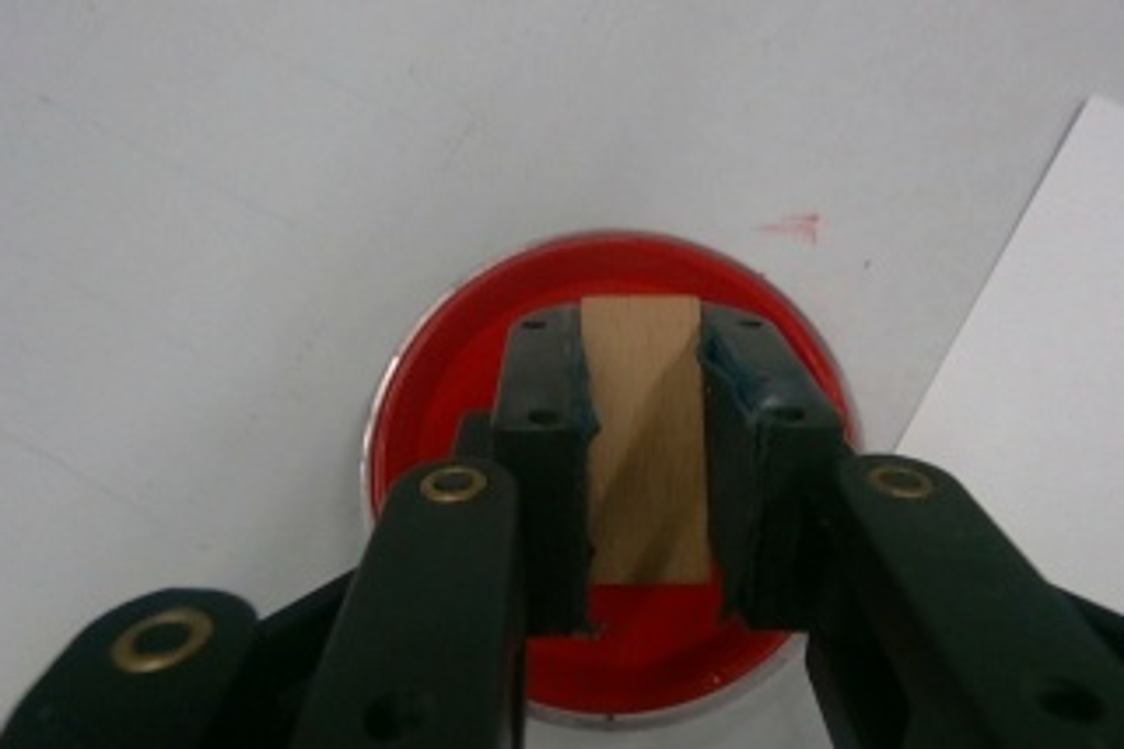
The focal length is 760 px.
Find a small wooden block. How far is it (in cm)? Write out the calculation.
Pixel: (649, 498)
Opposite edges: (640, 300), (651, 584)
Size in pixels = √((651 - 640)² + (584 - 300)²) = 284 px
True size ≈ 3.9 cm
Distance = focal length × true size / size in pixels = 760 × 3.9 / 284 = 10.4 cm
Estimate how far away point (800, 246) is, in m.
0.141
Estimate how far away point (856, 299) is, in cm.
13.8
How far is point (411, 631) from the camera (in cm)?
5.9
